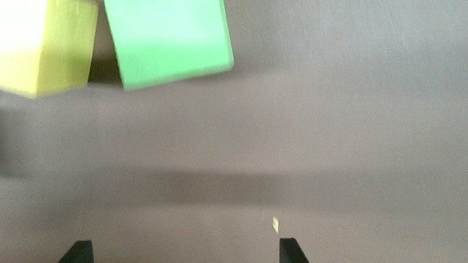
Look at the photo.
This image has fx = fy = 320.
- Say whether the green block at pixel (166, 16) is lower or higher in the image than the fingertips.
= higher
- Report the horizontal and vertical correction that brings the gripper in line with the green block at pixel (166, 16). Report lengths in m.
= 0.010 to the left; 0.116 up
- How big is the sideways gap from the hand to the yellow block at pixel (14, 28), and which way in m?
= 0.093 to the left
